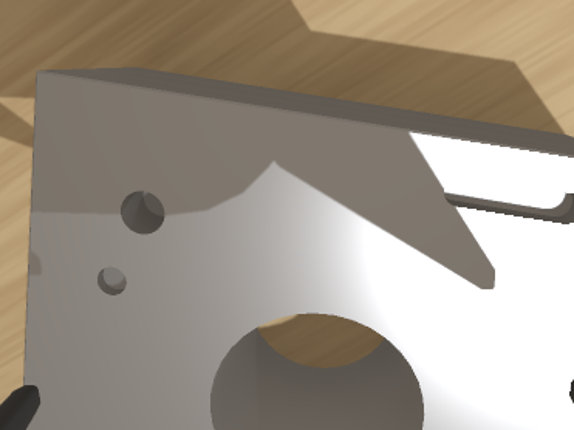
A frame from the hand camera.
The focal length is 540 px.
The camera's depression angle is 73 degrees.
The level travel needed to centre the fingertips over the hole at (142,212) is 4.4 centimetres.
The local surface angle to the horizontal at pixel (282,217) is 0 degrees.
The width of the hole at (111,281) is 0.7 centimetres.
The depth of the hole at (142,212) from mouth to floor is 1.4 centimetres.
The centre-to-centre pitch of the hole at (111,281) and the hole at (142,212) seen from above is 1.8 centimetres.
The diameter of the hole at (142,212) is 1.0 centimetres.
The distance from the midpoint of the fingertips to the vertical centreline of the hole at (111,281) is 4.6 centimetres.
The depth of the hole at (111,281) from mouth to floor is 0.3 centimetres.
